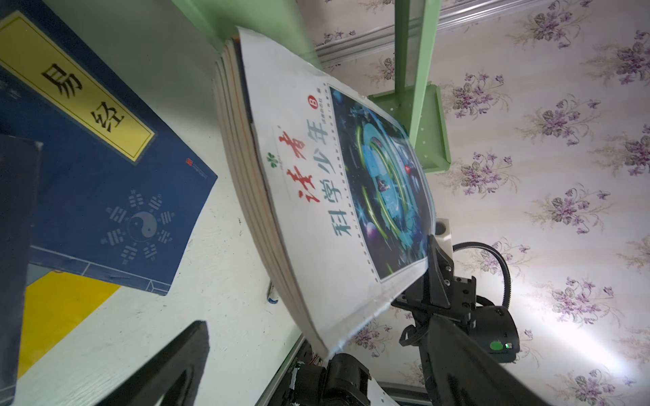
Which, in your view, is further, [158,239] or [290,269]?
[158,239]

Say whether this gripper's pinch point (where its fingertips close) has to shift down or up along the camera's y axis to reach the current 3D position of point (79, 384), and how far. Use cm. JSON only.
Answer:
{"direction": "down", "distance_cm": 7.7}

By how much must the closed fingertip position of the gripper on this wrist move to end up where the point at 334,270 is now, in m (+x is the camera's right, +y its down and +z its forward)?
(0.008, -0.018, 0.021)

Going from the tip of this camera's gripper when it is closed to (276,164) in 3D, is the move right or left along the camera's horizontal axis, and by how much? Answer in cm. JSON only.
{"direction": "left", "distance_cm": 1.9}

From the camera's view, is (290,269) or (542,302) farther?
(542,302)

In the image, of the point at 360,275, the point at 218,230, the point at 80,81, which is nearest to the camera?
the point at 360,275

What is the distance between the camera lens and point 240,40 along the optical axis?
0.107 meters

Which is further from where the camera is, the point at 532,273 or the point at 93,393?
the point at 532,273

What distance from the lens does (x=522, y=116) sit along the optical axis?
622 mm

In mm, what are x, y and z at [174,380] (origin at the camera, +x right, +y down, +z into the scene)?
(-46, 54, 73)

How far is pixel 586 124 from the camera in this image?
0.585 metres

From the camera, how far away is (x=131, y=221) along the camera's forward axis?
18.9cm

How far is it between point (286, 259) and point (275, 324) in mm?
402

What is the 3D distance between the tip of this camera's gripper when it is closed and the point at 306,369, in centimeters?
46.7

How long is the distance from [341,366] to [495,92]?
2.490 feet

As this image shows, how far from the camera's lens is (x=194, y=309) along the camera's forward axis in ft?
0.882

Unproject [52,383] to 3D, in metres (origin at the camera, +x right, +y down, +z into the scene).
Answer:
(-0.184, 0.118, 0.157)

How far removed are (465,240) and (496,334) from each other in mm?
410

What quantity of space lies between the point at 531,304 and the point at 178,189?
0.875m

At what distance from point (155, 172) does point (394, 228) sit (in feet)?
0.716

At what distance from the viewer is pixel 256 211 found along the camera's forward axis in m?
0.101

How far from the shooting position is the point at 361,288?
0.128 m

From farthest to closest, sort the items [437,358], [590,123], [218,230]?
[590,123], [218,230], [437,358]

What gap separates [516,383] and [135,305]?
0.272 m

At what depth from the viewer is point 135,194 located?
192 mm

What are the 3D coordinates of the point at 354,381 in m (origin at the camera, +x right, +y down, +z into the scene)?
(0.062, 0.309, 0.417)

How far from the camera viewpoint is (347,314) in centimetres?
11.3
